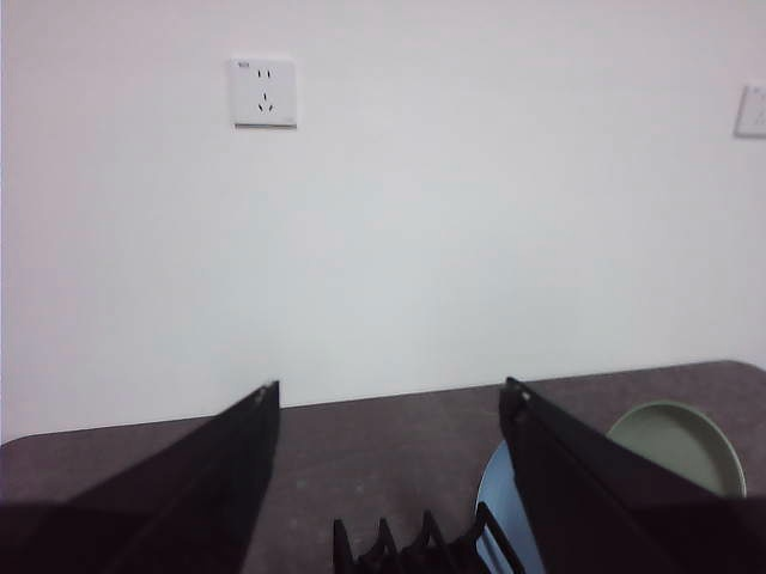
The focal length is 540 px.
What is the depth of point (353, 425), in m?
0.889
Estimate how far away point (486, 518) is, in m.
0.610
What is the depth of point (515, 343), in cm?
101.0
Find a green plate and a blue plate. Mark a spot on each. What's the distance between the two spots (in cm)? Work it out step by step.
Green plate: at (674, 435), depth ≈ 64.4 cm
Blue plate: at (498, 493), depth ≈ 64.8 cm
Offset in the image plane ≈ 21.8 cm
Depth offset = 64.8 - 64.4 = 0.4 cm
Total distance = sqrt(offset in the image plane^2 + depth offset^2) = sqrt(21.8^2 + 0.4^2) = 21.8 cm
